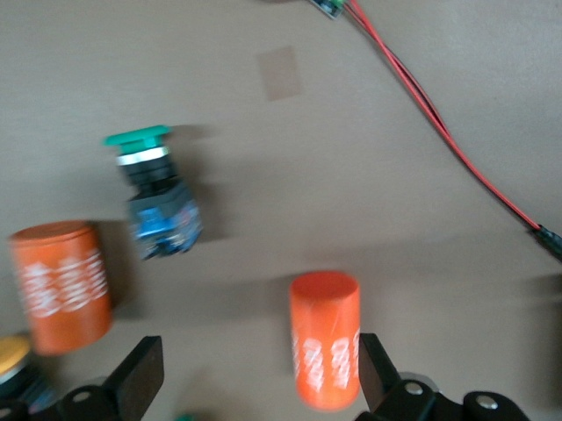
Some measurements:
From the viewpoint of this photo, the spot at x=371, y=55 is 8 in away.
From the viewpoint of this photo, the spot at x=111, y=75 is 9 in away.
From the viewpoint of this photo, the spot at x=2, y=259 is 10 in away.
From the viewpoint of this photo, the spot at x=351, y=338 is 8 in away.
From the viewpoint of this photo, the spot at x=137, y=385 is 5 in away.
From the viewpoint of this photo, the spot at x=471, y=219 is 9 in away.
